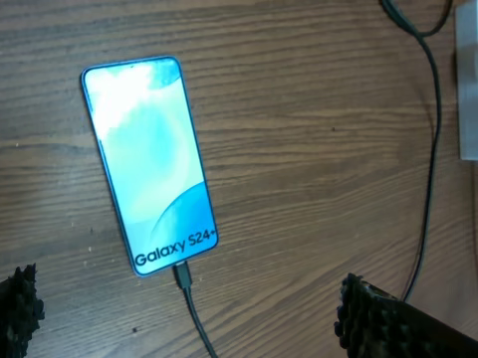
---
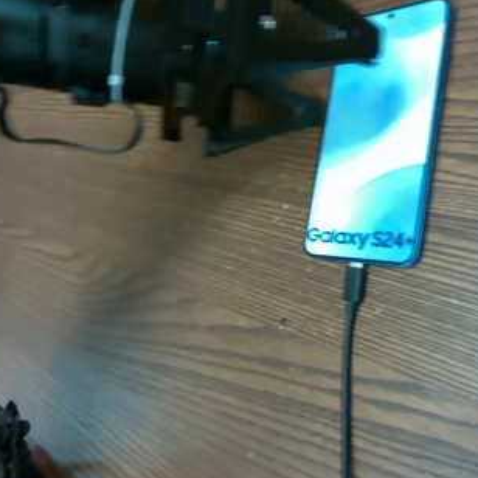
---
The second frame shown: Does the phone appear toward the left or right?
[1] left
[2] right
2

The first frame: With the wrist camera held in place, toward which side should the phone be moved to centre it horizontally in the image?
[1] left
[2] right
2

